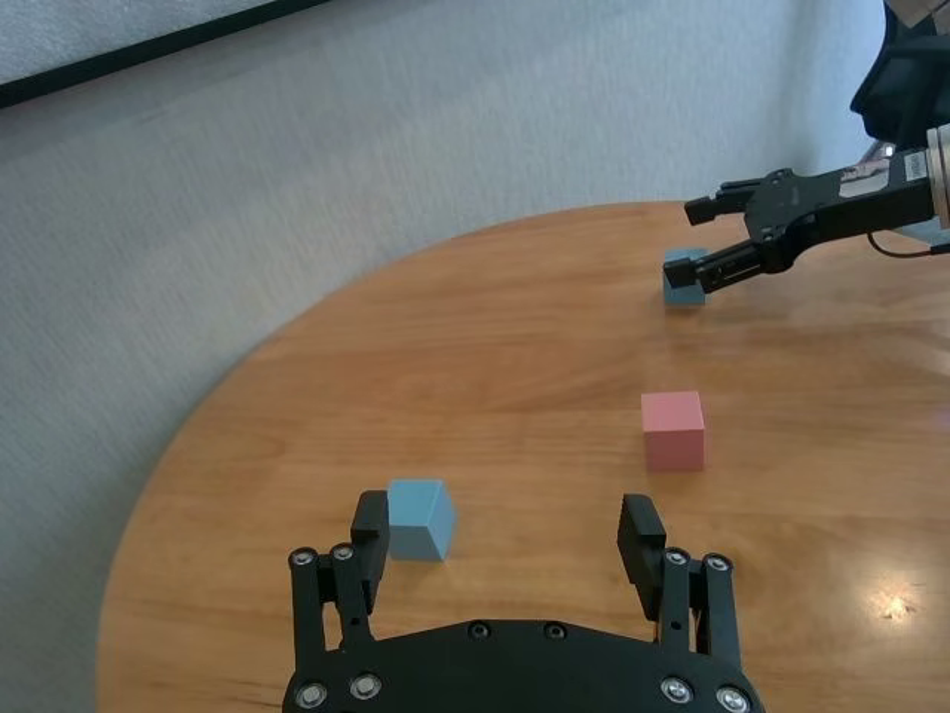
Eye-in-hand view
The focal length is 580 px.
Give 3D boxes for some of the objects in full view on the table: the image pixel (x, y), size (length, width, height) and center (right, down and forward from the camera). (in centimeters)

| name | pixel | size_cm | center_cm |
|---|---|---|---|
| pink cube | [673, 424] | [2.9, 2.6, 3.2] | [10.7, 4.2, 31.4] |

